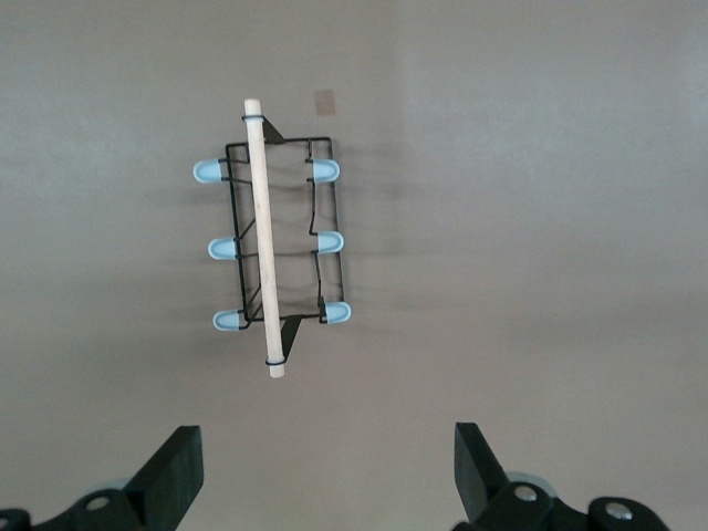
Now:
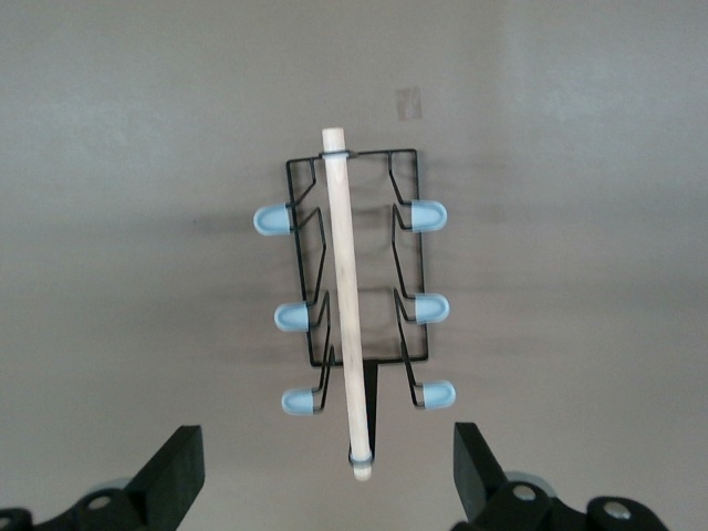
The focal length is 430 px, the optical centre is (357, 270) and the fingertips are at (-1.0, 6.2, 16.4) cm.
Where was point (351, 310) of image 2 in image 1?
[265, 235]
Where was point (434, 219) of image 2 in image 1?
[330, 173]
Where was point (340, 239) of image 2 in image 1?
[257, 181]
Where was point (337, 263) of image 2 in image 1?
[255, 200]
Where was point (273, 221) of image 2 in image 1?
[209, 173]
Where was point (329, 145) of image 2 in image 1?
[249, 111]
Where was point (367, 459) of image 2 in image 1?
[281, 361]
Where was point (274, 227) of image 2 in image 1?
[210, 177]
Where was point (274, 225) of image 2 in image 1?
[209, 175]
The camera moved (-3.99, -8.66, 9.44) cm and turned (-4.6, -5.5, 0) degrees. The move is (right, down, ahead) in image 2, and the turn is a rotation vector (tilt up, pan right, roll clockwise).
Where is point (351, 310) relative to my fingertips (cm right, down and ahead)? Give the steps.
Match in image 1: (265, 235)
Lens distortion: small
Corrected for the turn = (265, 235) rotated by (4.6, 5.5, 0) degrees = (307, 201)
Disparity in y = 201 - 310 = -109 px
Pixels from centre = 201 - 270 = -69 px
Depth = (focal length * move down - pixels from centre * move ahead) / disparity = (430 * (-8.66) - (-69) * 9.44) / (-109) = (-3723.8 - (-651.36)) / (-109) = -3072.44 / (-109) = 28.2 cm
Right of the camera = (x - centre x) * depth / focal length = (351 - 357) * 28.2 / 430 = -0.4 cm
Down from the camera = (y - centre y) * depth / focal length = (310 - 270) * 28.2 / 430 = 2.6 cm
Offset = (right, down, depth) - fingertips = (-0.4, 2.6, 28.2) - (-1.0, 6.2, 16.4) = (0.6, -3.6, 11.8) cm
Is that point where the fingertips would close? no
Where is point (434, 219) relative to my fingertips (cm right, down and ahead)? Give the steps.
Match in image 1: (330, 173)
Lens distortion: small
Corrected for the turn = (330, 173) rotated by (4.6, 5.5, 0) degrees = (371, 136)
Disparity in y = 136 - 219 = -83 px
Pixels from centre = 136 - 270 = -134 px
Depth = (focal length * move down - pixels from centre * move ahead) / disparity = (430 * (-8.66) - (-134) * 9.44) / (-83) = (-3723.8 - (-1264.96)) / (-83) = -2458.84 / (-83) = 29.6 cm
Right of the camera = (x - centre x) * depth / focal length = (434 - 357) * 29.6 / 430 = 5.3 cm
Down from the camera = (y - centre y) * depth / focal length = (219 - 270) * 29.6 / 430 = -3.5 cm
Offset = (right, down, depth) - fingertips = (5.3, -3.5, 29.6) - (-1.0, 6.2, 16.4) = (6.3, -9.7, 13.2) cm
Is that point where the fingertips would close? no
